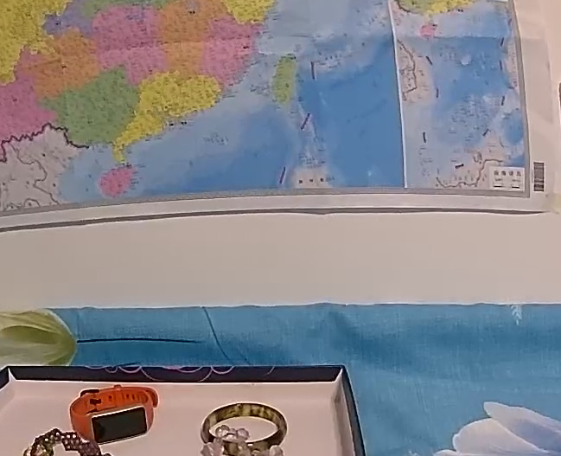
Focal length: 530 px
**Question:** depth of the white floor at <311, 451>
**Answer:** about 34.6 cm

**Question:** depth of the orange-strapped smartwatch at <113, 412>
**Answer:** about 35.0 cm

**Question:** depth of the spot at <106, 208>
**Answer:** about 51.1 cm

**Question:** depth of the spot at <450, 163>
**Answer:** about 49.7 cm

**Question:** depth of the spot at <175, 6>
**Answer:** about 47.3 cm

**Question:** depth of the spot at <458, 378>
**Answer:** about 46.1 cm

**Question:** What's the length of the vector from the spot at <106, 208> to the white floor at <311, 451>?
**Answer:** about 31.0 cm

